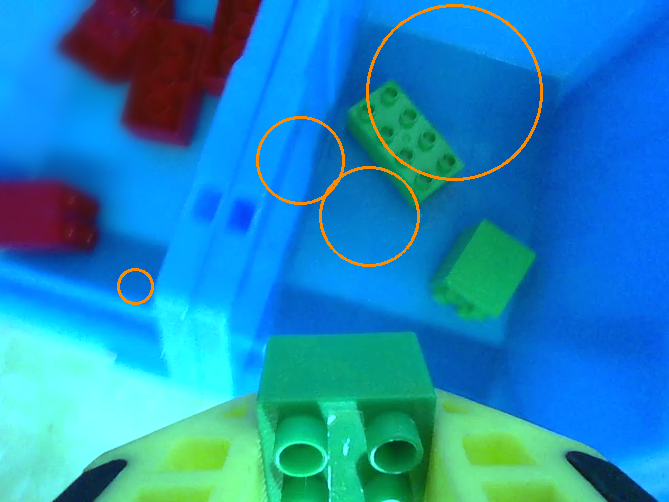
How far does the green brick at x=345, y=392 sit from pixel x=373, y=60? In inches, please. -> It's about 8.7 inches.
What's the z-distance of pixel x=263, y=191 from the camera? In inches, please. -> Approximately 4.7 inches.
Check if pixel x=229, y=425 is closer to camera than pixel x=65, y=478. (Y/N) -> Y
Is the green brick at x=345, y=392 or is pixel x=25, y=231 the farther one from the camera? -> Pixel x=25, y=231 is further away.
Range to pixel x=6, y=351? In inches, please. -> Roughly 8.5 inches.
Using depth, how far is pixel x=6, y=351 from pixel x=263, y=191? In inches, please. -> 7.8 inches
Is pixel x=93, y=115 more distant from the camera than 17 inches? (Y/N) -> N
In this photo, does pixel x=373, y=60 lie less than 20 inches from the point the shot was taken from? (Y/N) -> Y
